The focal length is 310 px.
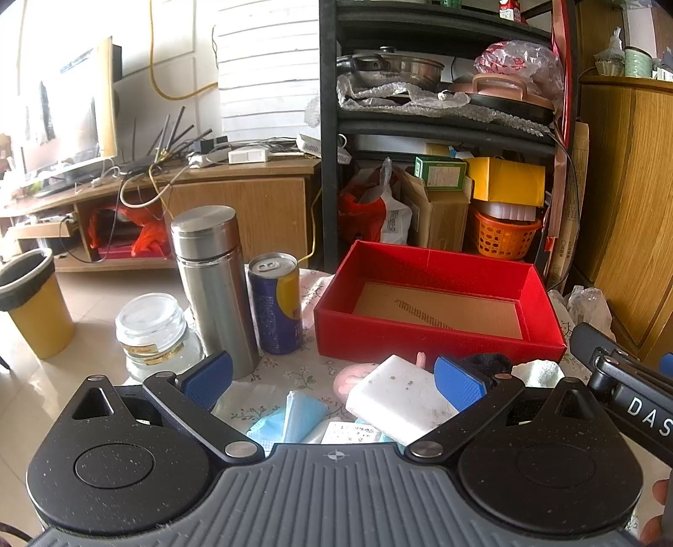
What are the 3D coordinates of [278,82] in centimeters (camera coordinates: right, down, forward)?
(-17.9, -63.0, 82.8)

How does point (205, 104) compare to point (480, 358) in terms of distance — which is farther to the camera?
point (205, 104)

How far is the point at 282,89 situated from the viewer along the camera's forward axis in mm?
840

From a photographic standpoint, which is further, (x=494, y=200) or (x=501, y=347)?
(x=494, y=200)

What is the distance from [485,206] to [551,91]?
37.9 centimetres

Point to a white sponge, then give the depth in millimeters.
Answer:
(400, 400), 190 millimeters

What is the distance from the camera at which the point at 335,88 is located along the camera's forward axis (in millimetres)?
553

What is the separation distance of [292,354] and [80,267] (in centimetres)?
101.5

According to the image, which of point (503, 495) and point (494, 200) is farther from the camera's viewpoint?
point (494, 200)

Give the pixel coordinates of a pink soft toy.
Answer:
(351, 377)

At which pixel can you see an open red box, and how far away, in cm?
(438, 337), 30.1 cm

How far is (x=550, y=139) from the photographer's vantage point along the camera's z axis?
1.718 ft

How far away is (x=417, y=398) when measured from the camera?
0.631 ft

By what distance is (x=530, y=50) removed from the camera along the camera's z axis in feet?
1.375

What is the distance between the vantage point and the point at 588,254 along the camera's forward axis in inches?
29.13

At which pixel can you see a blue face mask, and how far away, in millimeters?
(295, 415), 226 millimeters

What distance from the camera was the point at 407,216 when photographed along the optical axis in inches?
31.29

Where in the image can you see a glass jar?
[154, 333]

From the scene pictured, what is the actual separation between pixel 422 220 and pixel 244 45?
791 millimetres

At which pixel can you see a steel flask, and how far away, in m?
[210, 286], 0.267 m

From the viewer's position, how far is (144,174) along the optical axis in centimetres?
72.8

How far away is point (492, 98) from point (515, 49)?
13.4 centimetres

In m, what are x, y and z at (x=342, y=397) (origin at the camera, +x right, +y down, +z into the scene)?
(0.006, 0.108, 0.285)
